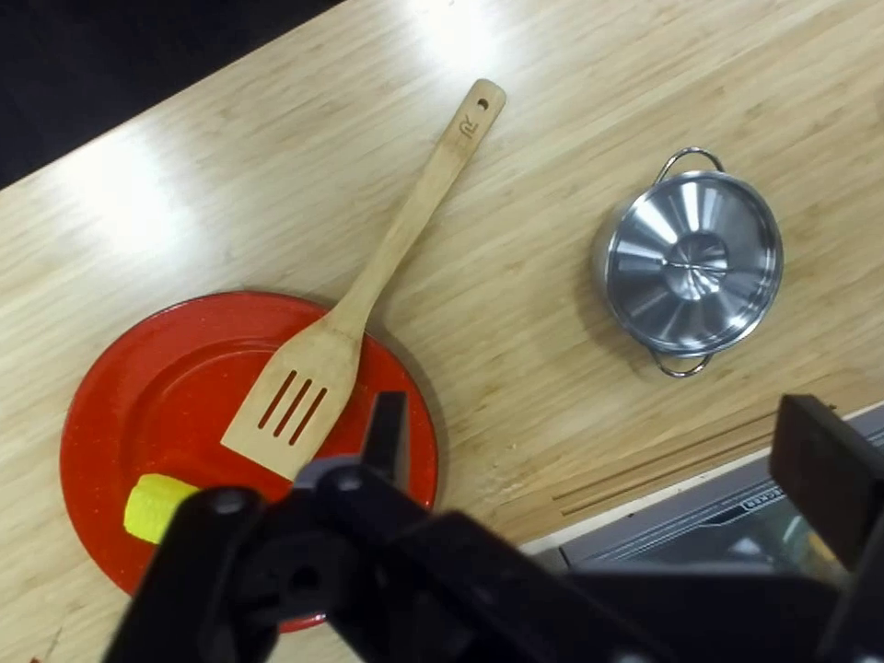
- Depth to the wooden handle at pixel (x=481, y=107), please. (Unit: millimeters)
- 453 mm
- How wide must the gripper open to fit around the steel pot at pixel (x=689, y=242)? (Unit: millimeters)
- 120 mm
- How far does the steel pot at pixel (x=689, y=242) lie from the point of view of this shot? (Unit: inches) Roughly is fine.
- 17 in
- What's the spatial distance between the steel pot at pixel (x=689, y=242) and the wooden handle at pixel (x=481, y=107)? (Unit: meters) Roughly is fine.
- 0.16 m
